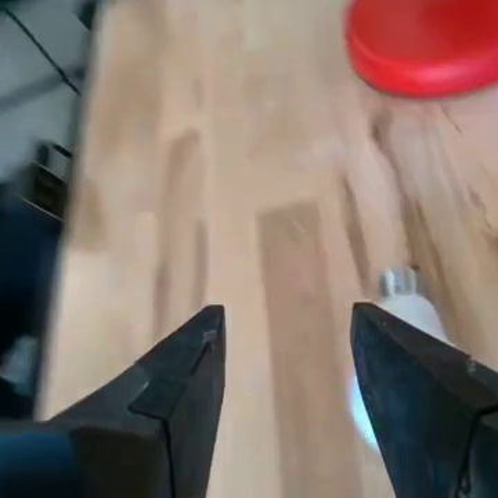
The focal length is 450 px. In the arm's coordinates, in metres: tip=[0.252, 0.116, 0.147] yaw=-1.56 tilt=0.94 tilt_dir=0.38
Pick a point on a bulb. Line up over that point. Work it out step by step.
Bulb: at (407, 293)
Where the gripper would land: (405, 412)
Gap right in the picture ≈ 0.011 m
Gap up in the picture ≈ 0.065 m
Picture right, in the arm's axes = (cos(yaw), sin(yaw)) = (cos(-1.56), sin(-1.56)) = (0.011, -1.000)
Picture up, in the arm's axes = (-sin(yaw), cos(yaw)) = (1.000, 0.011)
Move = gap right × picture right + gap up × picture up = 0.011 × (0.011, -1.000) + 0.065 × (1.000, 0.011) = (0.065, -0.010) m
Goal = tip + move = (0.252, 0.116) + (0.065, -0.010) = (0.317, 0.106) m
Length of the move = √(0.065² + (-0.010)²) = 0.066 m
Lined up before the move (within 0.02 m)? 0.066 ≥ 0.02, so no
